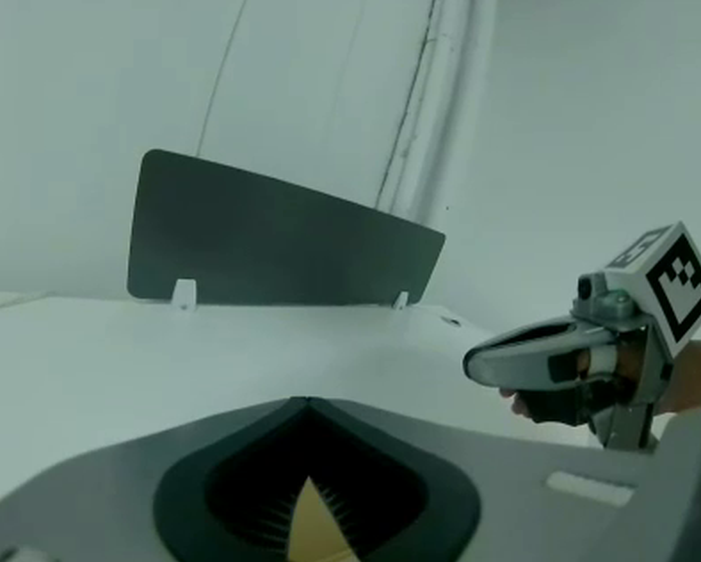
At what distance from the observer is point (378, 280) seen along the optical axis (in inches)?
27.70

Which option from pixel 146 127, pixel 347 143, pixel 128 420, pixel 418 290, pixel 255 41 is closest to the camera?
pixel 128 420

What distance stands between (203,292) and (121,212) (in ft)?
0.694

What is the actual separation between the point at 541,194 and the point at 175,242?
0.985m

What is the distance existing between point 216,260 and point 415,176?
21.43 inches

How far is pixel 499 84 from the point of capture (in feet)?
2.532

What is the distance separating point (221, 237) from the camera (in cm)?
39.7

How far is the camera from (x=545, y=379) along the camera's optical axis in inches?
6.42

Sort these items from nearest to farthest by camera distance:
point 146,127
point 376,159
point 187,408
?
point 187,408, point 146,127, point 376,159

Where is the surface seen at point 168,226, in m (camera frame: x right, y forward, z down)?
(-0.268, 0.335, -0.080)

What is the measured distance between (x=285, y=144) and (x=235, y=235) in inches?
9.89

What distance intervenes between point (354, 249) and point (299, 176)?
0.688 ft

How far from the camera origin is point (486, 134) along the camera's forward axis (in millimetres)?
817

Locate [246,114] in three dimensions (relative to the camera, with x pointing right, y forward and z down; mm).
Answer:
(-195, 442, -327)

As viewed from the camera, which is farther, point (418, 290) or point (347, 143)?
point (418, 290)

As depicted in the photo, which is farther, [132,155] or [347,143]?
[347,143]

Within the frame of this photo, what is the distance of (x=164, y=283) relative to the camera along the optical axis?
36.5cm

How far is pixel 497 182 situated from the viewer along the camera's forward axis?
2.688 ft

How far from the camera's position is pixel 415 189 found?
70.2 cm

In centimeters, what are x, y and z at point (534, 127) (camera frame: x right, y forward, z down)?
(62.2, 74.0, -48.8)

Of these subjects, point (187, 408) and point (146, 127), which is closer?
point (187, 408)

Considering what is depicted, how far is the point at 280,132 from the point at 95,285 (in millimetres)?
485

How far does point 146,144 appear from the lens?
34.5 cm
